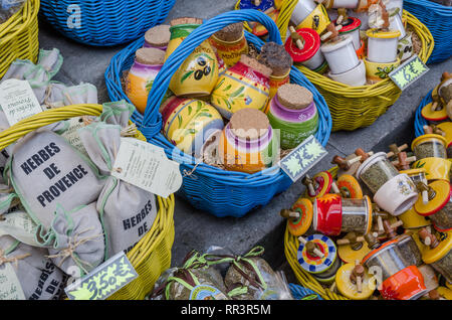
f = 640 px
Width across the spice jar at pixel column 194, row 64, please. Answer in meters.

about 0.079m

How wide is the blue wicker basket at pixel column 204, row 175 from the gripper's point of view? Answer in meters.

about 0.300m

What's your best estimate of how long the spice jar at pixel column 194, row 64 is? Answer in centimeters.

about 12.1cm

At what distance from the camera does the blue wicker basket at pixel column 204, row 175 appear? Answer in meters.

about 0.933m

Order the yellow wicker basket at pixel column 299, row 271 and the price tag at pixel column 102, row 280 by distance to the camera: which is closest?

the price tag

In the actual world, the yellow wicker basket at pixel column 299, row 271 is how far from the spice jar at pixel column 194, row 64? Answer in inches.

about 14.0in

